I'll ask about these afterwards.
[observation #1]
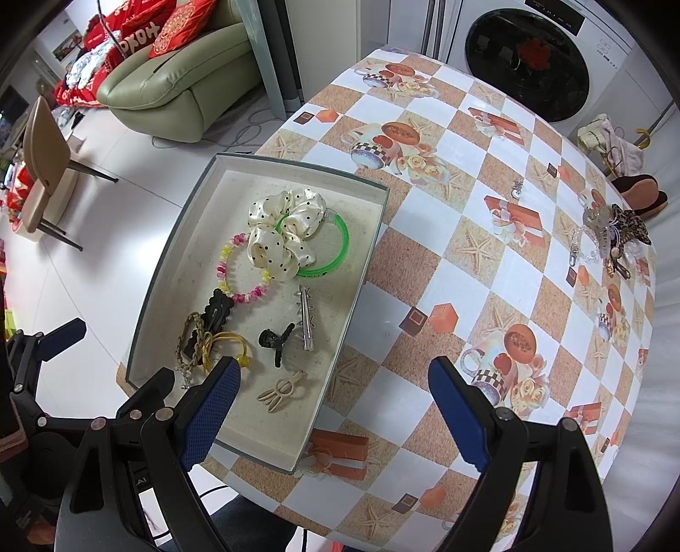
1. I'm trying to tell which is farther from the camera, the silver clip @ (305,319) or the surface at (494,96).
The surface at (494,96)
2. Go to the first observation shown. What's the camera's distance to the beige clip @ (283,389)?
Approx. 236 millimeters
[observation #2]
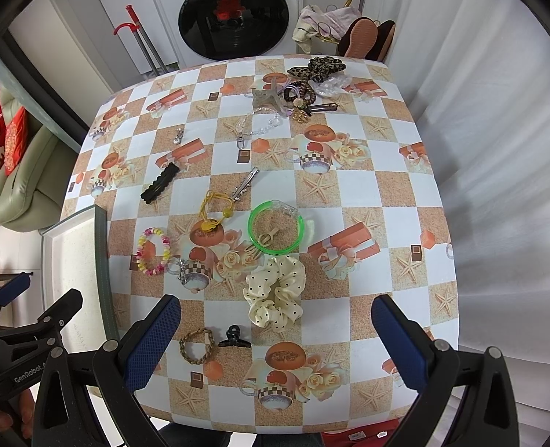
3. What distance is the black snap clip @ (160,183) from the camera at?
Approx. 347 millimeters
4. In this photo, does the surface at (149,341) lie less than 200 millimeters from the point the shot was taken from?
Yep
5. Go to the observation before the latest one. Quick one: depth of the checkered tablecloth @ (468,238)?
Approx. 265 millimeters
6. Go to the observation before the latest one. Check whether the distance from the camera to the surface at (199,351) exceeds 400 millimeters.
Nope
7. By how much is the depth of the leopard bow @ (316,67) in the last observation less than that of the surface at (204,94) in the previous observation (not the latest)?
272 millimeters
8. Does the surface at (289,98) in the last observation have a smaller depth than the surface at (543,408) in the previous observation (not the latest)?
Nope
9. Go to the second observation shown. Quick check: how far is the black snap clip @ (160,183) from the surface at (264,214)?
Approx. 190 millimeters
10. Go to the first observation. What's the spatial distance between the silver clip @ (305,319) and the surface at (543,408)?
Approx. 309 millimeters
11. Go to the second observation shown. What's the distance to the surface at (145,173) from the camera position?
Approx. 362 millimeters
